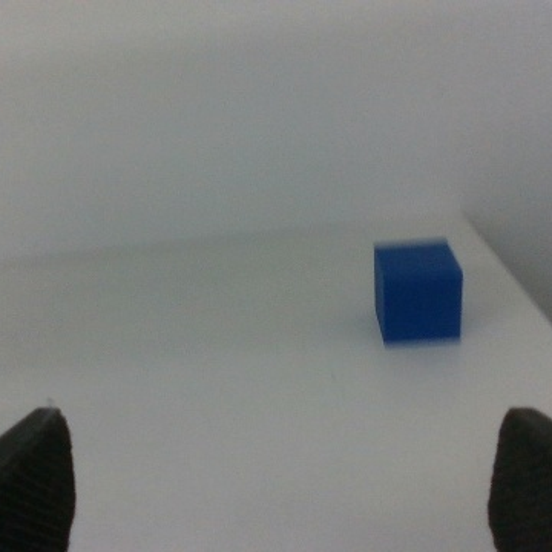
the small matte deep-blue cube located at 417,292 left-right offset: 10cm to the right
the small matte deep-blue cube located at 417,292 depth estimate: 44cm
